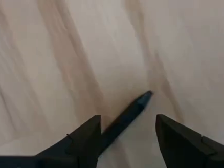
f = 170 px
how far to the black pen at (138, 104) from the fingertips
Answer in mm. Close to 15 mm.
